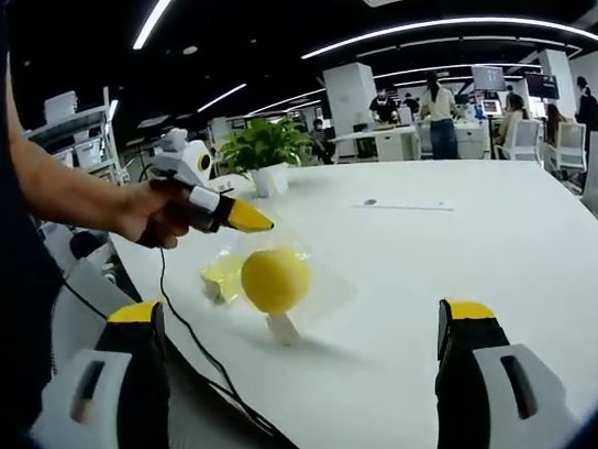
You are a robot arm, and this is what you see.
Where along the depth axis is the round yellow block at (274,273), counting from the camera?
About 22.5 cm from the camera.
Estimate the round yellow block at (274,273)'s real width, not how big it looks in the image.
It measures about 7.0 cm.
